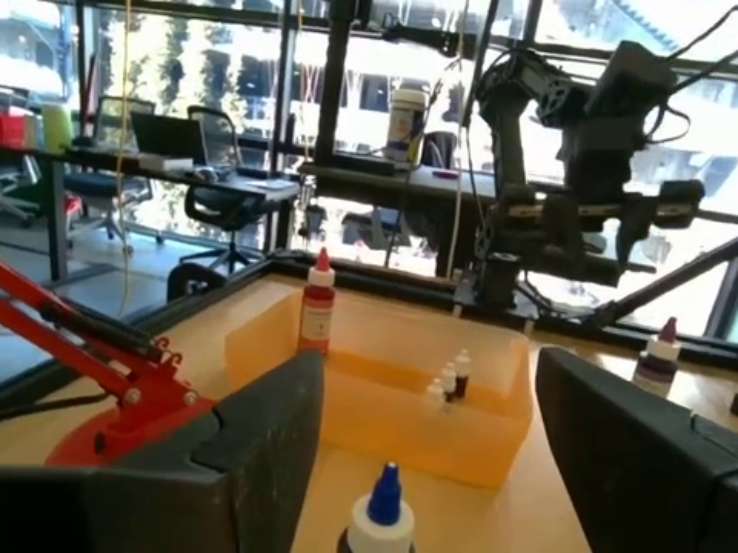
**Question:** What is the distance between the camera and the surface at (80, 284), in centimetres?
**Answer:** 285 cm

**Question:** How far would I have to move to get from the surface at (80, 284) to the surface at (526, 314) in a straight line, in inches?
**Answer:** 112 in

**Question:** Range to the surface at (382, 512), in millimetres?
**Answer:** 204 mm

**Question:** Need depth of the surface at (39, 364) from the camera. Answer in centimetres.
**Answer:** 41 cm

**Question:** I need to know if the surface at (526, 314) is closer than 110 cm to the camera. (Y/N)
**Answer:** Y

